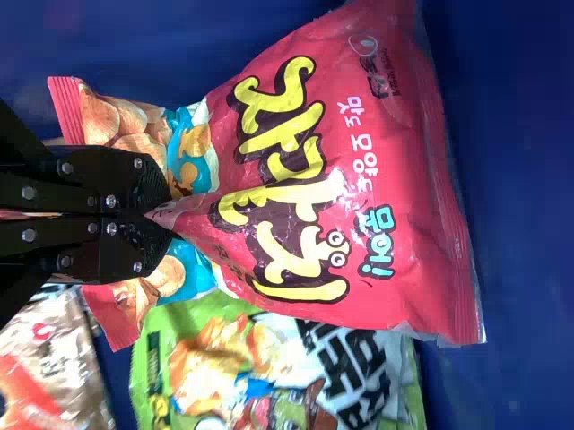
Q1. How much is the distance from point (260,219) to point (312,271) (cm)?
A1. 3.1

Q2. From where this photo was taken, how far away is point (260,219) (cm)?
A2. 14.2

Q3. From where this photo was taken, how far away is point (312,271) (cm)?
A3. 14.8

